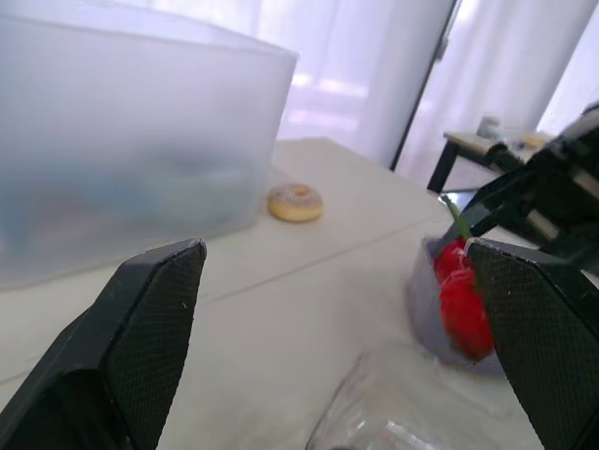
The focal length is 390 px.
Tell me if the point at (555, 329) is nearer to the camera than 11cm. Yes.
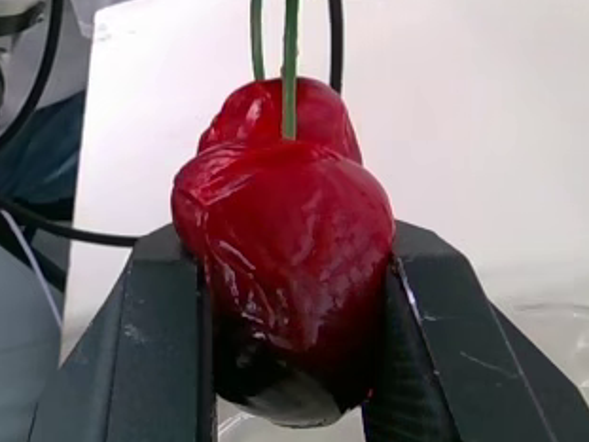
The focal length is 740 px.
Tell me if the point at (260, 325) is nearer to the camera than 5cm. No.
